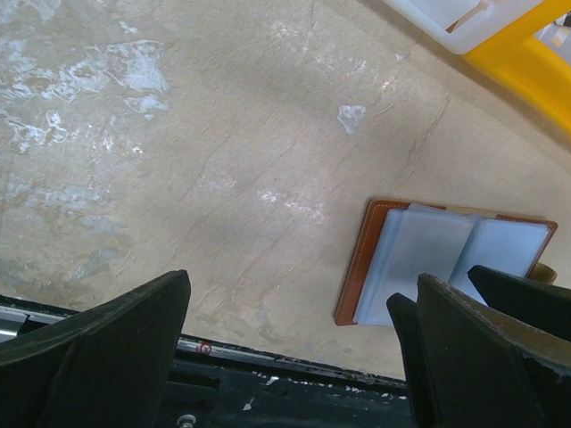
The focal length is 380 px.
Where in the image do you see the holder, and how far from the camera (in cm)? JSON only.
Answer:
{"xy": [419, 254], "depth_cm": 25.9}

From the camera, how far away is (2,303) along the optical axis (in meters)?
0.236

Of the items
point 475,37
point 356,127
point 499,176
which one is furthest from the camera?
point 499,176

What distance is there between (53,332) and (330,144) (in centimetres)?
17.0

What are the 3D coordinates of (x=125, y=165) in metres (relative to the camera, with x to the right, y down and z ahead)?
(-0.084, -0.026, 0.212)

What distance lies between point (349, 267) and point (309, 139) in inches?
3.86

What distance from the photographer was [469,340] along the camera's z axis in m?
0.091

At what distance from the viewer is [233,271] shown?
253mm

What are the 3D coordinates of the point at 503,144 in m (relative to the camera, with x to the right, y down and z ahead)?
(0.147, -0.047, 0.244)

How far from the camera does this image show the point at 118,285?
0.243m

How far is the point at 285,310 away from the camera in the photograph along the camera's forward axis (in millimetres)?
275

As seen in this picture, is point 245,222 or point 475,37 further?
point 245,222

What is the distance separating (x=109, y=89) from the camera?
19.5 centimetres

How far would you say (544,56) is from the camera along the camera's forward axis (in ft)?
0.566

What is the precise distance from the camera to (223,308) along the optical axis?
0.869 feet

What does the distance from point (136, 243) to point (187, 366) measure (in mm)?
103

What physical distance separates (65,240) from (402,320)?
201 millimetres

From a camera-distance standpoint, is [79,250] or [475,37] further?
[79,250]
